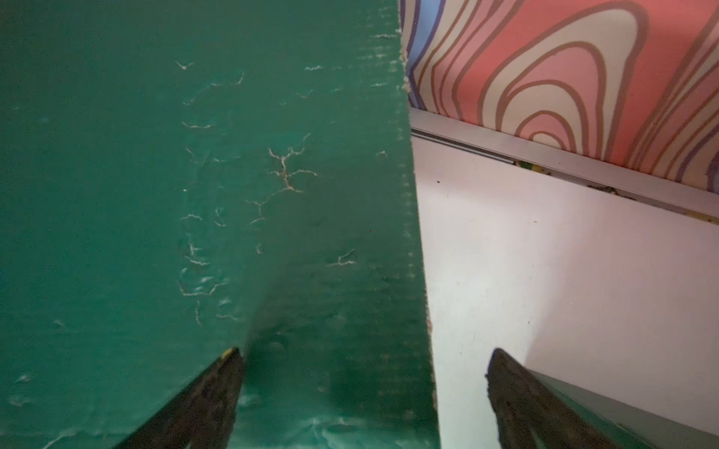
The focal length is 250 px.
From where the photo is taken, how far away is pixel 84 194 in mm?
110

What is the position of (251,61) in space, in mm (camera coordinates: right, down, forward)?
(-50, -69, 117)

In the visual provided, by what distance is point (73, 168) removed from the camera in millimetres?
113

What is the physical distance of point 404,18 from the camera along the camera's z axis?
0.18 m

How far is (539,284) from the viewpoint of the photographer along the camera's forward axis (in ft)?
0.69

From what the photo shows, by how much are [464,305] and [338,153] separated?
168 mm

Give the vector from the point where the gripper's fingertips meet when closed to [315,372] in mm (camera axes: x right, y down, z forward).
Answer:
(-17, 3, 0)

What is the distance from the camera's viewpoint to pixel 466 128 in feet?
0.82

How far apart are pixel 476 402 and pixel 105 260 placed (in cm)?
24.9

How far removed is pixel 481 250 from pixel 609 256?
0.11 metres

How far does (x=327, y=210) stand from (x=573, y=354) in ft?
0.76

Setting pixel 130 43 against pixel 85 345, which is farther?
pixel 130 43

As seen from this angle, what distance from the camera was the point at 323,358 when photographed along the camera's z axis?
0.313ft

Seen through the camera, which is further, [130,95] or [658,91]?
[658,91]

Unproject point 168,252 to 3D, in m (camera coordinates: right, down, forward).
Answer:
(-0.080, 0.012, 0.105)

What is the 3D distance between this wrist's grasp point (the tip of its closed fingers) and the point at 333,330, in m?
0.01

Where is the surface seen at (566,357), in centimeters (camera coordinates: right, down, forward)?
(16.5, 10.2, 20.1)

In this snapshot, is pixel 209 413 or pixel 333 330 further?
pixel 333 330

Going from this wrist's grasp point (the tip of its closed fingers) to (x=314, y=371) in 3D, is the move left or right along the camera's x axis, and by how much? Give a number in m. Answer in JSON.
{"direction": "left", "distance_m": 0.017}

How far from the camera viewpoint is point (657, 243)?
21.3cm

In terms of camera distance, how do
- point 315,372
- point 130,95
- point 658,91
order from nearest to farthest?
point 315,372
point 130,95
point 658,91

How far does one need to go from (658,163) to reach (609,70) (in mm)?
124

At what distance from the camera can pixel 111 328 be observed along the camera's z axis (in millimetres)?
101

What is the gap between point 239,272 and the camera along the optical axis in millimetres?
102

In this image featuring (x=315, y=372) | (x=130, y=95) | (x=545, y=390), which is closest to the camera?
(x=545, y=390)

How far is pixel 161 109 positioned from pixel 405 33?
168 mm

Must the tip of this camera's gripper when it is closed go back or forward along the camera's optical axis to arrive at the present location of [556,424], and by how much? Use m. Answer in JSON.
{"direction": "back", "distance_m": 0.032}
